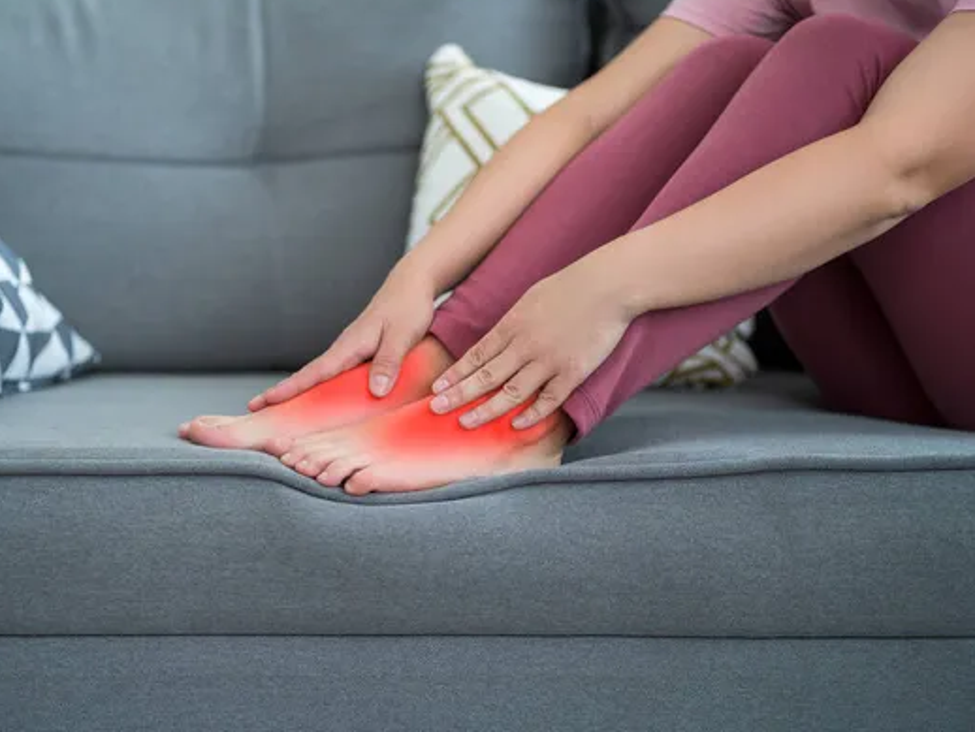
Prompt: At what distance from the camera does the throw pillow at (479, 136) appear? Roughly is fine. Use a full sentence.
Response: The estimated depth of the throw pillow at (479, 136) from the camera is 71 inches.

